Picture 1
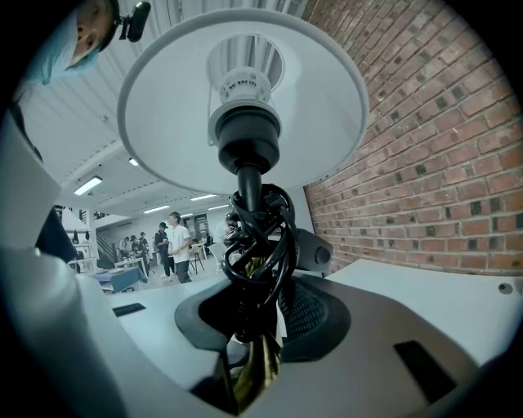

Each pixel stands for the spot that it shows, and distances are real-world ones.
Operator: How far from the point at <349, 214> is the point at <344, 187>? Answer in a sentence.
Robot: It's about 171 millimetres.
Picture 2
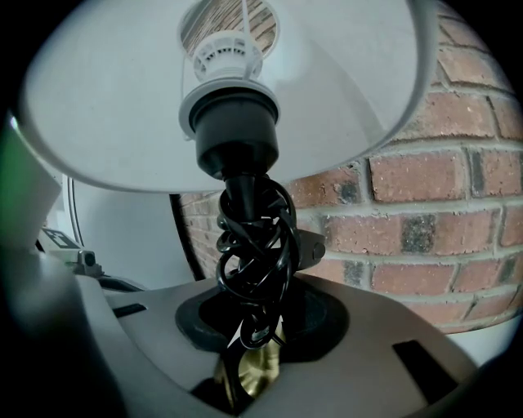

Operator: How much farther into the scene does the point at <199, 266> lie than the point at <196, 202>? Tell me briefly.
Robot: Just about 263 millimetres.
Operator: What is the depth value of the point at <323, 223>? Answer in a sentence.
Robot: That's 146 millimetres.
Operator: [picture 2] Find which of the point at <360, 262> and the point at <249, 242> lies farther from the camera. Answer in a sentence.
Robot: I'd go with the point at <360, 262>.
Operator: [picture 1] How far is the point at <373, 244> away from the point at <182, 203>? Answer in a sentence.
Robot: They're about 5144 millimetres apart.
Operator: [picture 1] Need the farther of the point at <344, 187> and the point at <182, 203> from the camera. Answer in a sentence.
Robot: The point at <182, 203> is the farther one.
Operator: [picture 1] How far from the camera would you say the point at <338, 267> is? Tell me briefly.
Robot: 840 millimetres from the camera.
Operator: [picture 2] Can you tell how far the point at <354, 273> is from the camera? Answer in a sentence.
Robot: I'd estimate 127 millimetres.
